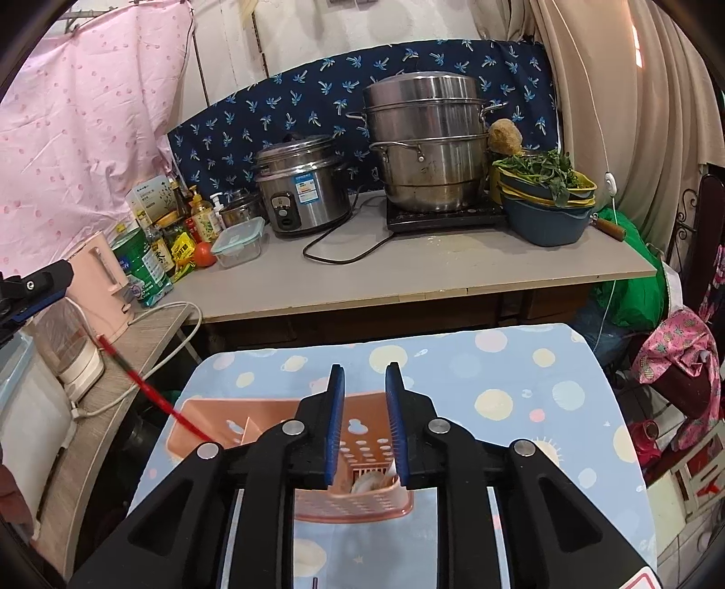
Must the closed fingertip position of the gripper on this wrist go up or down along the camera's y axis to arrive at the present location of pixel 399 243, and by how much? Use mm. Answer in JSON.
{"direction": "up", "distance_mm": 171}

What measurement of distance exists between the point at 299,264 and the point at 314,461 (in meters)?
0.580

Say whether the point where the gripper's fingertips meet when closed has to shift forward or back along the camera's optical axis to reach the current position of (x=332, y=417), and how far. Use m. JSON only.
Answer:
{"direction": "back", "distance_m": 0.043}

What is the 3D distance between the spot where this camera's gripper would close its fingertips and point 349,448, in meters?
0.140

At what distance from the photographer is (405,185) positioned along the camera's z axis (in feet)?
1.900

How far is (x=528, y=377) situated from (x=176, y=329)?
0.627 m

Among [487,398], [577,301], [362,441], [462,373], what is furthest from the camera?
[577,301]

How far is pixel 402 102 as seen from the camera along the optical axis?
17.74 inches

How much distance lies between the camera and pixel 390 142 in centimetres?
51.7

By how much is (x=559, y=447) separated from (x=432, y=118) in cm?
58.2

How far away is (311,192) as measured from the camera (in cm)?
66.7

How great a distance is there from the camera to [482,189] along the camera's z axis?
0.596 m

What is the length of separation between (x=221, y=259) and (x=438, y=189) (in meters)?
0.569

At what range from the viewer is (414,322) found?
609mm

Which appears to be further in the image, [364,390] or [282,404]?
[364,390]

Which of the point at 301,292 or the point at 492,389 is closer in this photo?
the point at 492,389

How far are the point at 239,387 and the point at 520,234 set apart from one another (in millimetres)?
633

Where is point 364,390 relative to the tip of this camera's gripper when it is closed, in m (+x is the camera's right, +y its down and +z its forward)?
(0.000, 0.078, 0.232)

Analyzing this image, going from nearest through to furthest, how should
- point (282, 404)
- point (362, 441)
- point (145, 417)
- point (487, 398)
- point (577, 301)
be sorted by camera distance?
point (282, 404) < point (362, 441) < point (487, 398) < point (145, 417) < point (577, 301)

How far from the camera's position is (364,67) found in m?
0.651

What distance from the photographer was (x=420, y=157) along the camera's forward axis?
19.88 inches

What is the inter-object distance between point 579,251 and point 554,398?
1.242ft

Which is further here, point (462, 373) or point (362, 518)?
point (462, 373)

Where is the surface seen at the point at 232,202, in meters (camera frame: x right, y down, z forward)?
(-0.466, -0.361, 0.869)

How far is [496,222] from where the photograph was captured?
1.920ft

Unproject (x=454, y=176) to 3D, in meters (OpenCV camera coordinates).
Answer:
(0.191, -0.272, 0.533)

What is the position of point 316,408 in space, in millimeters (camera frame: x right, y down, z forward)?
(-16, 36, 90)
